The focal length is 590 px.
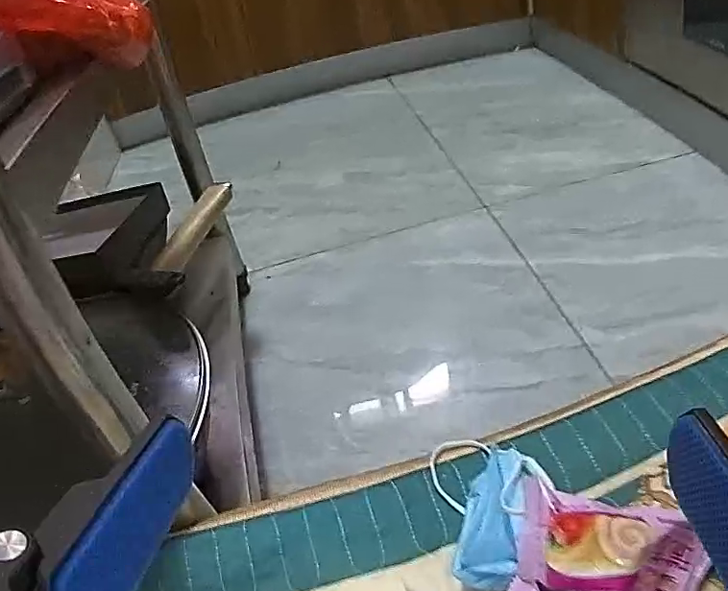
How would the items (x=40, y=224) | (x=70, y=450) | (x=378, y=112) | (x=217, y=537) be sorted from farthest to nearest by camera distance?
(x=378, y=112)
(x=70, y=450)
(x=217, y=537)
(x=40, y=224)

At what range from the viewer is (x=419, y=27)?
57.74 inches

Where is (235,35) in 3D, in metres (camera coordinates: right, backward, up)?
(-0.342, -1.391, 0.660)

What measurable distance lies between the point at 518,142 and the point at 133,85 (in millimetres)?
1006

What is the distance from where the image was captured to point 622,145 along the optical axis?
3.425ft

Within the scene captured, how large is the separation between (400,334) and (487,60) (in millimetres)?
1051

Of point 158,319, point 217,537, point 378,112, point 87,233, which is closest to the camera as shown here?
point 217,537

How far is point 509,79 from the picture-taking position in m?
1.396

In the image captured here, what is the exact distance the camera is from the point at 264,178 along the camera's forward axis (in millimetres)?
1203

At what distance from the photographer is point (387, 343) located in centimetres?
76.8

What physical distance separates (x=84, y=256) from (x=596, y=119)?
1030mm

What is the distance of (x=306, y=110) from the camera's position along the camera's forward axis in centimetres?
145.1

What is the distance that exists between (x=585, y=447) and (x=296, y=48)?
1.374 meters

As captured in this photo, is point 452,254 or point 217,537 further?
point 452,254

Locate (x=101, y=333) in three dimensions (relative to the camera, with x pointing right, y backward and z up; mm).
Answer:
(-251, -525, -38)

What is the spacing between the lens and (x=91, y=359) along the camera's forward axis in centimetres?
26.9

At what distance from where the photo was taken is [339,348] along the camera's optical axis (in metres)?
0.779

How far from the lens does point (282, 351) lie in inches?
31.46

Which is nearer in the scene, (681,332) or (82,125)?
(82,125)

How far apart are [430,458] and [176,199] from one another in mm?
1036

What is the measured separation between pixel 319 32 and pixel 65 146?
4.201ft

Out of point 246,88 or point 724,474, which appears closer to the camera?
point 724,474

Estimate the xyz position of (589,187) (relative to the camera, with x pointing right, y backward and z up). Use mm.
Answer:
(386, -955, 185)
